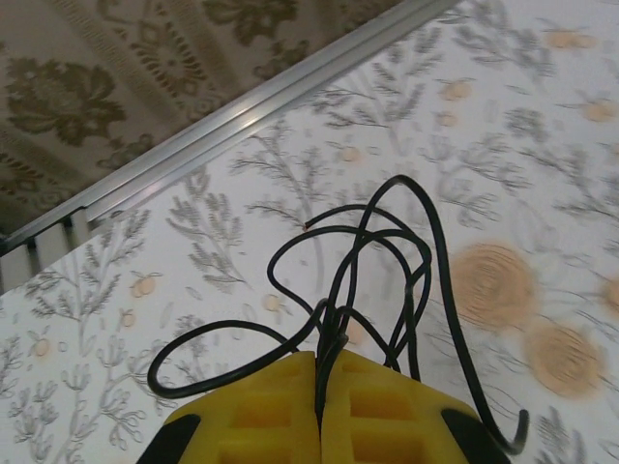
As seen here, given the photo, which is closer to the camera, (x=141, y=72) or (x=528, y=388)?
(x=528, y=388)

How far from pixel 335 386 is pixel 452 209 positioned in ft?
0.45

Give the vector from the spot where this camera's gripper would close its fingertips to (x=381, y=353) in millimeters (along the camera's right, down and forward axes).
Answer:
(29, 20, 77)

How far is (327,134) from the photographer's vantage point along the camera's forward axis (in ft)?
0.70

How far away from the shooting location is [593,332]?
15.6 centimetres

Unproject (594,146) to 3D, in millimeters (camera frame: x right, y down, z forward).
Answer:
(136, -42, 180)

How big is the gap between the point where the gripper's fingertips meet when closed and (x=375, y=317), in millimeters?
87

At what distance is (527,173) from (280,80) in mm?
192

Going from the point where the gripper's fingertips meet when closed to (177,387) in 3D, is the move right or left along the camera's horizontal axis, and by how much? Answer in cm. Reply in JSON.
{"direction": "left", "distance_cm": 6.9}

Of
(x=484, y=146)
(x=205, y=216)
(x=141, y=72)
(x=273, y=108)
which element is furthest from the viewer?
(x=273, y=108)

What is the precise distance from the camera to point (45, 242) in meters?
0.26

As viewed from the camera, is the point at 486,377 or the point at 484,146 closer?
the point at 486,377

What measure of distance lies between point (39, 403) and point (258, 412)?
19.2 cm

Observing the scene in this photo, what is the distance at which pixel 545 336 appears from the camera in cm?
15.9

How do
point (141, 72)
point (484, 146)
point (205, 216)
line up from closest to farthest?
point (484, 146) < point (205, 216) < point (141, 72)

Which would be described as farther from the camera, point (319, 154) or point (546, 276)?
point (319, 154)

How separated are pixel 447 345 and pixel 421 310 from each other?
1.8cm

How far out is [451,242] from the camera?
180mm

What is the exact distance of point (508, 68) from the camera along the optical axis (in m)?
0.20

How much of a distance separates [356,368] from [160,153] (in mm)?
263

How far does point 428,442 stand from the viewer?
0.06m

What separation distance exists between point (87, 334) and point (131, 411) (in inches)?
1.97

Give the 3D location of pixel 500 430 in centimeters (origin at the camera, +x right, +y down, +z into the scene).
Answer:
(7.6, 8.1, 15.2)

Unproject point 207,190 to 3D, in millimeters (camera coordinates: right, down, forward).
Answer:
(-61, -24, 218)

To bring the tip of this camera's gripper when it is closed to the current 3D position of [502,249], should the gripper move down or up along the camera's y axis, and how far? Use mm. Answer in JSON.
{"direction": "up", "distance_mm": 26}

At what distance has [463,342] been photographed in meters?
0.16

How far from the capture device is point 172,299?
201 millimetres
